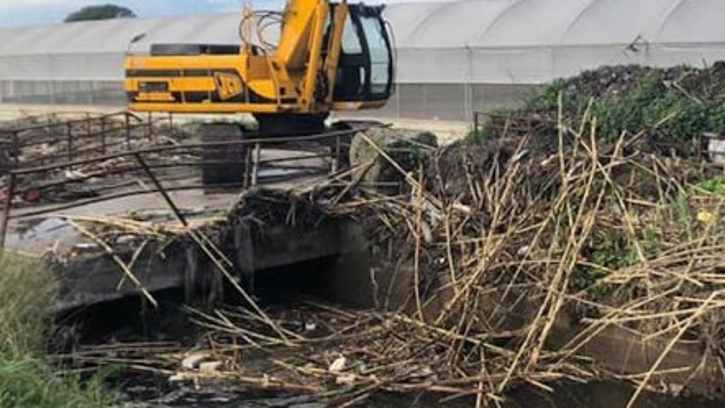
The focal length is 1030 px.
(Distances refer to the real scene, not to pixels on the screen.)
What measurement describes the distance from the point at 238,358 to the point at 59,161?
30.4 feet

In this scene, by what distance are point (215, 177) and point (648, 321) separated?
26.9 feet

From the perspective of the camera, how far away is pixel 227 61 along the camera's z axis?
54.6ft

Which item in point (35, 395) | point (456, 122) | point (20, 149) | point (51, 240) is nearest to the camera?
point (35, 395)

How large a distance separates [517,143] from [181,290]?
452 cm

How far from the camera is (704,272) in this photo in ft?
29.2

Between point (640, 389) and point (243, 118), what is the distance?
12715 millimetres

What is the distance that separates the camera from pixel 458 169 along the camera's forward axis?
1275cm

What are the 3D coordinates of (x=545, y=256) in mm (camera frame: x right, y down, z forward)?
(1912, 549, 10640)

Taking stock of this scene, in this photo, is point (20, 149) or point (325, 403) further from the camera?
point (20, 149)

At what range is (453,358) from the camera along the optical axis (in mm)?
10214

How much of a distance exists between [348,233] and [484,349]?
3734 millimetres

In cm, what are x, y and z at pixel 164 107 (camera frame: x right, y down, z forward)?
(-330, -162, 1757)

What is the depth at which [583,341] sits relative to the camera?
10.1m

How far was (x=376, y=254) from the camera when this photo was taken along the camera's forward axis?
13.3 metres

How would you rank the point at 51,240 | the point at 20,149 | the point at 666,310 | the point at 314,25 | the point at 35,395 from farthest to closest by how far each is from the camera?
the point at 20,149, the point at 314,25, the point at 51,240, the point at 666,310, the point at 35,395

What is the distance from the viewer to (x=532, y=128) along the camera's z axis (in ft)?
45.0

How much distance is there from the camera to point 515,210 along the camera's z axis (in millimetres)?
11137

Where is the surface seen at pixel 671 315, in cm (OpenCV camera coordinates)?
(263, 95, 858)

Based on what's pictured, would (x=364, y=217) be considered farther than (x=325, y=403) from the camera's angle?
Yes

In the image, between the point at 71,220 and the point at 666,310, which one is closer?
the point at 666,310

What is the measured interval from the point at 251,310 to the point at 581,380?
4.49m

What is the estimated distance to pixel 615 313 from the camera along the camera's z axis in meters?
9.45
